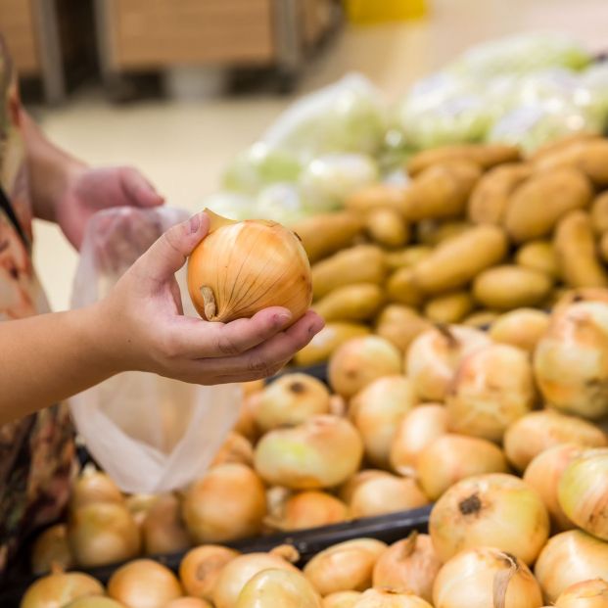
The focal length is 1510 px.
**Question:** what is the distance from camera to the plastic bag seen at (142, 401) minus the distance to the onion seen at (490, 517)
(in meters)
**Answer:** 0.24 m.

**Question:** Looking at this photo, what's the depth of the yellow onion seen at (248, 270)? (in meters)
**Answer:** 0.95 m.

**Question:** Between the spot at (199, 510) and the potato seen at (460, 259), which is nearer the lens?
**Answer:** The spot at (199, 510).

**Question:** In terms of distance from the camera, does the spot at (430, 300) exceed the spot at (249, 509)? Return a boolean.
**Answer:** True

**Question:** What distance separates the potato seen at (460, 259) from the plastic bag seen at (142, 401)? (in meters)
**Answer:** 0.47 m.

**Question:** Calculate the distance from the yellow onion seen at (248, 270) to the onion seen at (490, 517). (in meters)
**Answer:** 0.27 m.

**Question:** Where along the depth axis is the spot at (255, 505), counting from the camera? (in meters)
**Answer:** 1.27 m.

